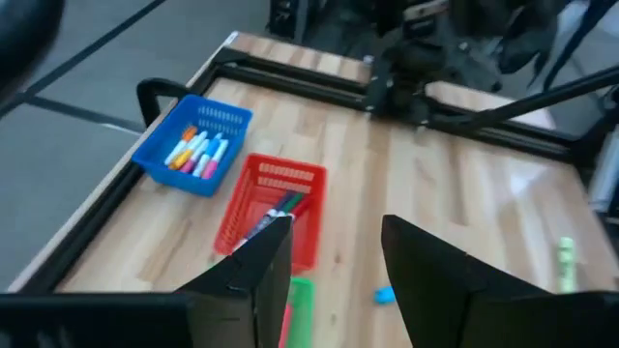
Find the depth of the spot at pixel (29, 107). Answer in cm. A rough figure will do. ~165 centimetres
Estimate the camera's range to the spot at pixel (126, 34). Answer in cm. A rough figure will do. ~225 centimetres
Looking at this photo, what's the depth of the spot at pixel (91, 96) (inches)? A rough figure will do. ~70 inches
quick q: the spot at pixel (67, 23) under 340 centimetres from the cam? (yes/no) yes
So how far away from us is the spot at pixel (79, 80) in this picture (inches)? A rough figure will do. ~73 inches
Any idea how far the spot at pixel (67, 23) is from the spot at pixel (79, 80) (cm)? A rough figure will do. ~77 centimetres
